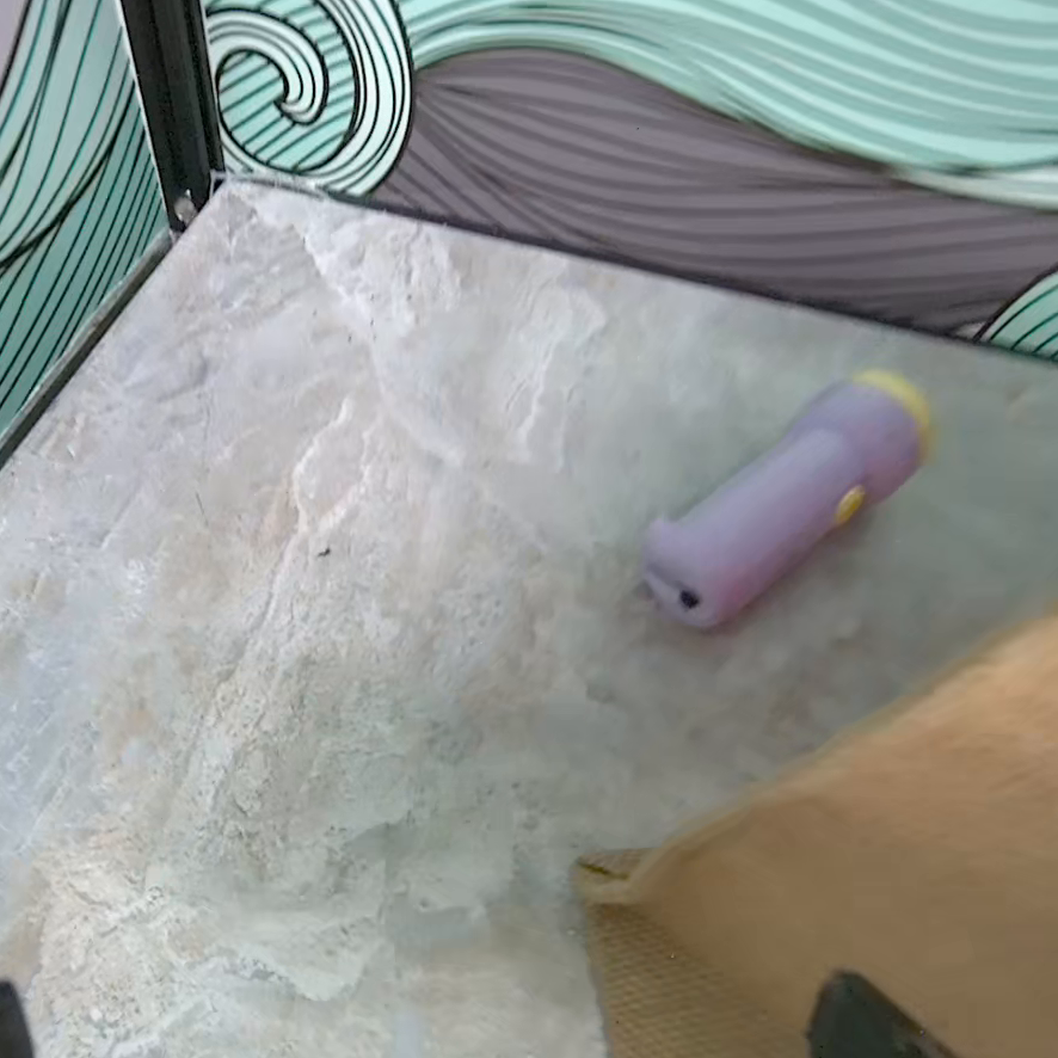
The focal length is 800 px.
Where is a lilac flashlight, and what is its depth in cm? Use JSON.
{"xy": [850, 450], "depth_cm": 29.8}
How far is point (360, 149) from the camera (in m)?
0.46
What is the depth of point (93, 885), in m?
0.24
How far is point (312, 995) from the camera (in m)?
0.22
